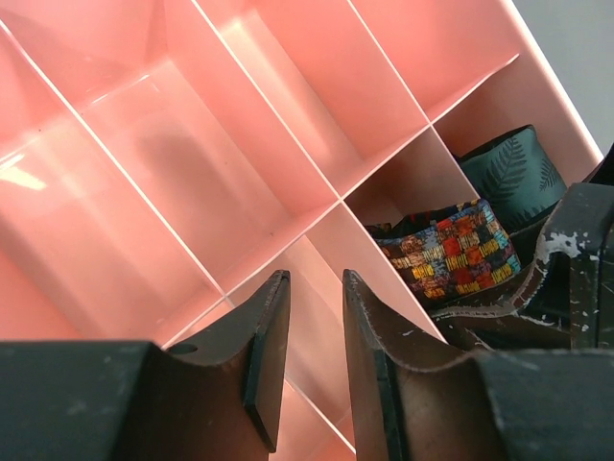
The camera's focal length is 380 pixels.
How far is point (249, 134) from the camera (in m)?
0.183
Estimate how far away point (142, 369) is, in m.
0.034
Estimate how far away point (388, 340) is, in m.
0.080
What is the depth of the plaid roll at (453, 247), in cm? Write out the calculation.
True size ~ 4.5 cm
Edges: (396, 267), (504, 230)
Apparent size = sqrt((504 - 396)**2 + (267 - 230)**2) = 114 px
Distance from the camera = focal length * true size / apparent size = 380 * 4.5 / 114 = 15.0 cm
